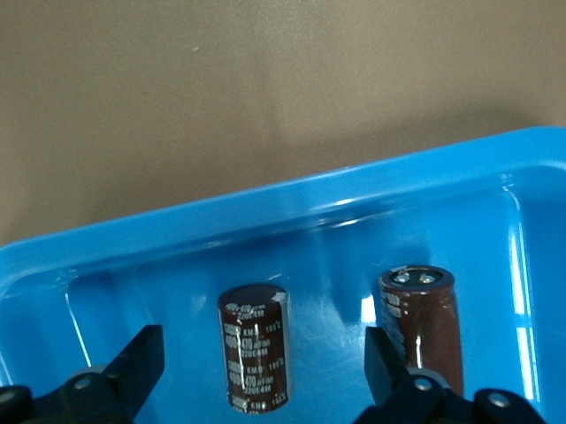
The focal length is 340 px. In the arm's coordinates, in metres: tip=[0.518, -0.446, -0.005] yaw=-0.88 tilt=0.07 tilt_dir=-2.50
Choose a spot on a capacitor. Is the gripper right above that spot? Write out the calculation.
Capacitor: pixel (255, 345)
Going straight down, the gripper lands at: (264, 345)
Offset right in the picture ≈ -0.001 m
Offset up in the picture ≈ 0.015 m
Picture right, in the arm's axes = (cos(yaw), sin(yaw)) = (cos(-0.88), sin(-0.88)) = (0.637, -0.771)
Picture up, in the arm's axes = (-sin(yaw), cos(yaw)) = (0.771, 0.637)
Move = offset right · picture right + offset up · picture up = -0.001 · (0.637, -0.771) + 0.015 · (0.771, 0.637) = (0.011, 0.010) m
Goal = tip + move = (0.518, -0.446) + (0.011, 0.010) = (0.529, -0.436) m
Distance to move = √(0.011² + 0.010²) = 0.015 m
Lined up (within 0.02 m)? 0.015 < 0.02, so yes
